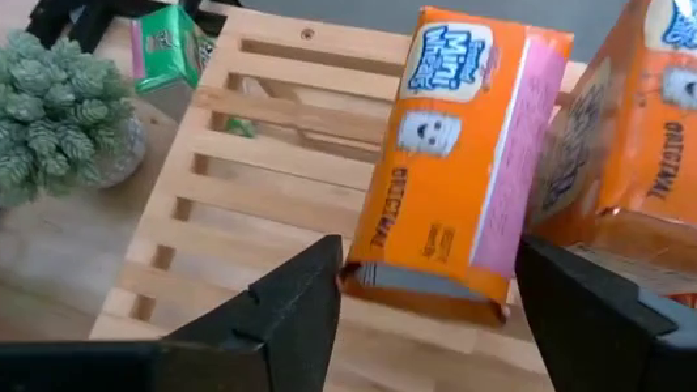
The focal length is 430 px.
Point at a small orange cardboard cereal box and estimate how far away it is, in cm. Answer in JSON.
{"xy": [458, 160], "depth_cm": 9.5}
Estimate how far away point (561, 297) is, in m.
0.081
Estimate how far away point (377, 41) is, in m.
0.256
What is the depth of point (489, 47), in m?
0.103
